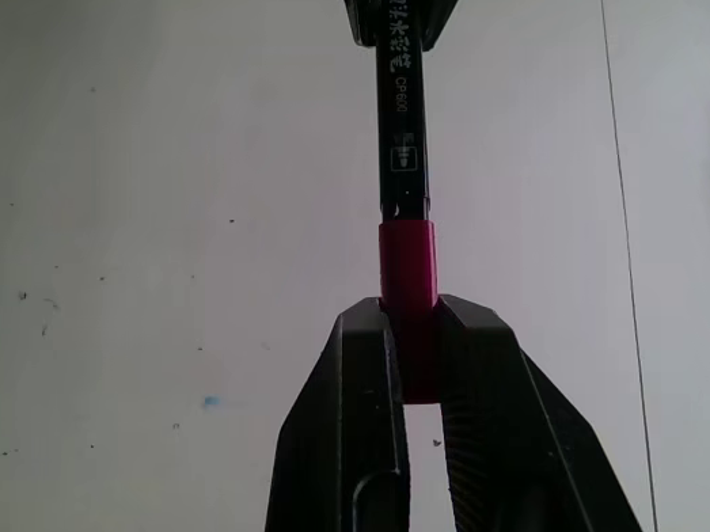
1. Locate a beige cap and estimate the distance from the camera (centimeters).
beige cap not found
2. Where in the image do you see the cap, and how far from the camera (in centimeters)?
(407, 272), 10 cm
